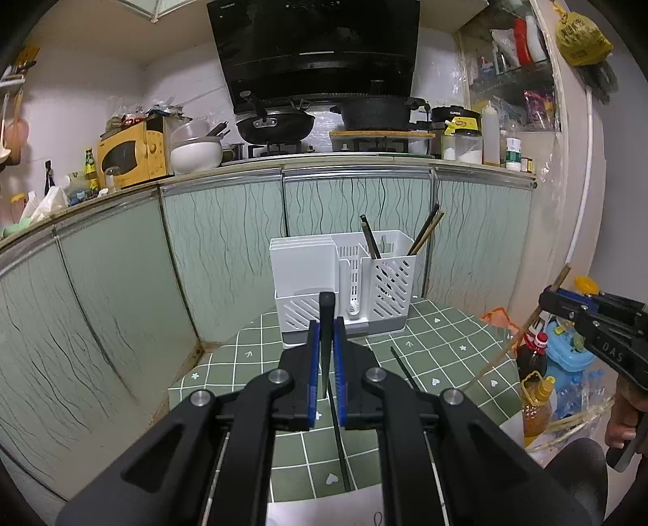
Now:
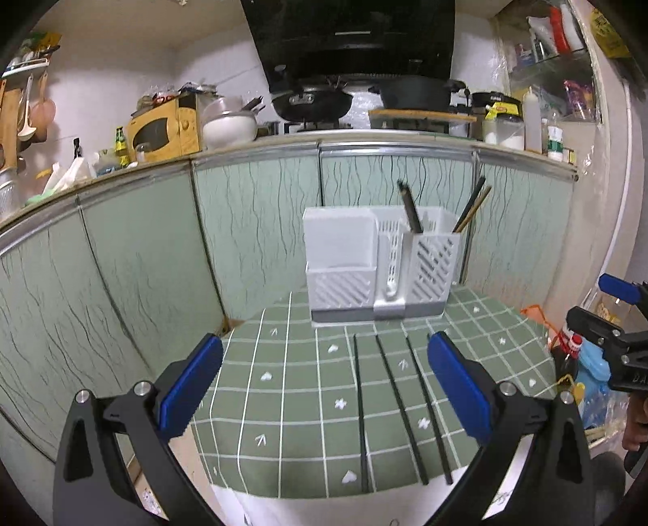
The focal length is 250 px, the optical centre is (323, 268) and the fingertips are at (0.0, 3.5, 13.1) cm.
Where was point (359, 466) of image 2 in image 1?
[339, 469]
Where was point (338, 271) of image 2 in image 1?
[304, 296]
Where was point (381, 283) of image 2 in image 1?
[345, 304]
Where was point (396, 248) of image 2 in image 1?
[357, 271]
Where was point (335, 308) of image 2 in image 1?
[304, 330]
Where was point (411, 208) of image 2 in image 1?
[369, 235]
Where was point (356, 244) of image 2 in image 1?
[319, 271]
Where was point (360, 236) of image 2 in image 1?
[322, 262]
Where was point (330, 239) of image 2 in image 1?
[296, 267]
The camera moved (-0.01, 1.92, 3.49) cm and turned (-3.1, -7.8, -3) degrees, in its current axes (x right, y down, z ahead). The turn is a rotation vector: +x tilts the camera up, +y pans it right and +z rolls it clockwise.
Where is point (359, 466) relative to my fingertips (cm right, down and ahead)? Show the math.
Same point in image 1: (339, 469)
Lens distortion: too large to triangulate
Depth by eye ≈ 20.2 cm
Right of the camera ≈ 3.9 cm
Down from the camera ≈ 21.3 cm
Offset = (right, down, depth) − fingertips = (3.9, 21.3, 20.2) − (0.0, 3.5, 13.1) = (3.9, 17.8, 7.1) cm
Is that point where the fingertips would close? no
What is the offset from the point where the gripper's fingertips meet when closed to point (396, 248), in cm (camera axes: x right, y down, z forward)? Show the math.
Same point in image 1: (357, 271)
Lens distortion: too large to triangulate
Depth by eye ≈ 35.1 cm
Right of the camera ≈ 10.6 cm
Down from the camera ≈ -2.9 cm
Offset = (right, down, depth) − fingertips = (10.6, -2.9, 35.1) − (0.0, 3.5, 13.1) = (10.6, -6.4, 22.0) cm
Is that point where the fingertips would close? no
